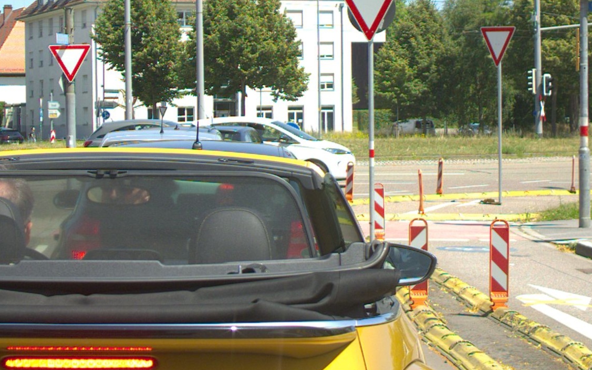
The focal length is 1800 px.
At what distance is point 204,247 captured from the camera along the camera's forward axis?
4.58 meters

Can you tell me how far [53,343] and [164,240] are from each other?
1.06m

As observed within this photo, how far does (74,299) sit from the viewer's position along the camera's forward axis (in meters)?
3.75

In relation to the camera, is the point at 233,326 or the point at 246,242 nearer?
the point at 233,326

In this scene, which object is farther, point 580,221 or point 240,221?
point 580,221

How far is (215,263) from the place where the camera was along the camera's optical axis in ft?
15.1

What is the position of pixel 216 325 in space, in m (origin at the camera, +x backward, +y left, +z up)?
(-3.64, 0.16, -0.28)

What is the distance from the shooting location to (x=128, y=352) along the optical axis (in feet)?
11.9

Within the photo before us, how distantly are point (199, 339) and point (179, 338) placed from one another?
0.30ft

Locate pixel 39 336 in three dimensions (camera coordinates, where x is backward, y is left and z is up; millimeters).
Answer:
(-3596, 515, -301)

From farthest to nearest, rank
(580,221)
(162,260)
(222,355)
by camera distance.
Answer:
(580,221), (162,260), (222,355)

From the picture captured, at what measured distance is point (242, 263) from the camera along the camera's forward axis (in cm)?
462

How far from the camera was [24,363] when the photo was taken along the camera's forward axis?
3415mm

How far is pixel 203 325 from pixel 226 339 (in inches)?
3.3

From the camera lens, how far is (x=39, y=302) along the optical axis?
12.3 feet

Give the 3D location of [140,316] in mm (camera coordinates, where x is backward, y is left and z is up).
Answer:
(-3604, 311, -262)

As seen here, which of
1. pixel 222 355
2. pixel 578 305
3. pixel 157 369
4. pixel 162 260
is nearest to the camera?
pixel 157 369

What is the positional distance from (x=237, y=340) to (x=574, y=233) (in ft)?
72.3

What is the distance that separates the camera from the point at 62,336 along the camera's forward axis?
3.62 meters

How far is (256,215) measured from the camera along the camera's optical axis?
15.2ft

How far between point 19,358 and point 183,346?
13.0 inches

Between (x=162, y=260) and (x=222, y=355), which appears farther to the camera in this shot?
(x=162, y=260)

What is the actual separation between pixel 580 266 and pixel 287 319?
55.1 ft
